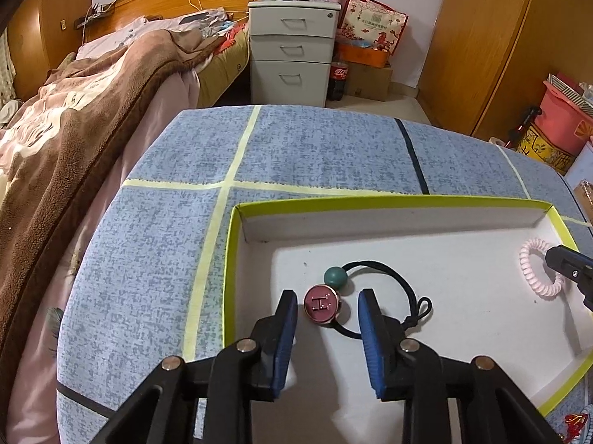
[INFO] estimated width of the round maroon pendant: 1.9 cm
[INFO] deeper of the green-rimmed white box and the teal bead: the green-rimmed white box
